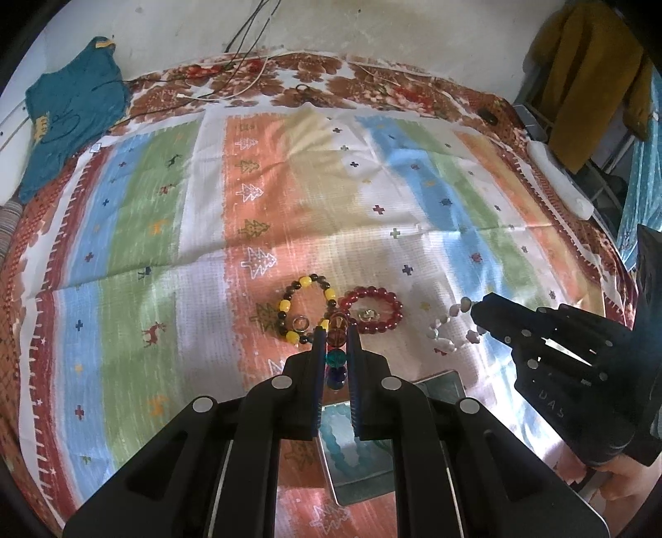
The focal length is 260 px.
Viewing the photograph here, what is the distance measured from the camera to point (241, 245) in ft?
0.973

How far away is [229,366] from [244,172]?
0.295 metres

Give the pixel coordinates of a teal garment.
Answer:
(70, 125)

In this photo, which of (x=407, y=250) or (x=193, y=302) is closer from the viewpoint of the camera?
(x=193, y=302)

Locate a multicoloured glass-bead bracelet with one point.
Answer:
(335,351)

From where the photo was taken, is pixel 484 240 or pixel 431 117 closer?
pixel 484 240

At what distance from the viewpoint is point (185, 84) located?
0.492 meters

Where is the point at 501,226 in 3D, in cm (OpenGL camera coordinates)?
(34.5, 9.7, -44.3)

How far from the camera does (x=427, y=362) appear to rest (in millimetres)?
273

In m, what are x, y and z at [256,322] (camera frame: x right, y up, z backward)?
(-0.085, -0.054, -0.262)

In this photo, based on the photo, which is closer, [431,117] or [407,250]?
[407,250]

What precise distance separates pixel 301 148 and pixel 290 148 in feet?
0.071

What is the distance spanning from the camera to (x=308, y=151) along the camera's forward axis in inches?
16.80

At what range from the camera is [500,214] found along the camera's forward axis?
1.533 ft

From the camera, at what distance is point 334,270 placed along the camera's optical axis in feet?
1.032

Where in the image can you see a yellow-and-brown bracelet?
[308, 308]

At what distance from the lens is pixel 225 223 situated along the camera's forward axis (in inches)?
12.49

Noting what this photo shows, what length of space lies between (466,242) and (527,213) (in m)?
0.331

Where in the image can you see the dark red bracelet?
(375, 310)

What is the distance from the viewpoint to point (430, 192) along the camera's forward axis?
1.412 ft

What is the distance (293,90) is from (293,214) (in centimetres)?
47.3
